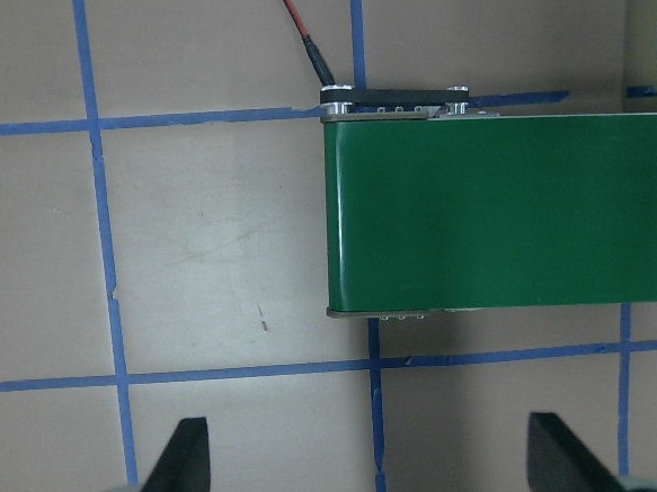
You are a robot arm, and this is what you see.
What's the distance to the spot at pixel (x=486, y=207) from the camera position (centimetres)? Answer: Somewhere near 41.0 cm.
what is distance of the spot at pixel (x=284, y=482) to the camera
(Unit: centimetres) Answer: 51.6 cm, roughly.
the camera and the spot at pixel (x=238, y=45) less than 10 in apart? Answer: No.
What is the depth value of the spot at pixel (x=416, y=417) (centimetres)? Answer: 50.9 cm or so.
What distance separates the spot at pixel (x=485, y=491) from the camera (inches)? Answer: Maybe 20.6 in.
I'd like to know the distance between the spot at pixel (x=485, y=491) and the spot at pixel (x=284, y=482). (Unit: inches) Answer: Estimated: 7.8 in.
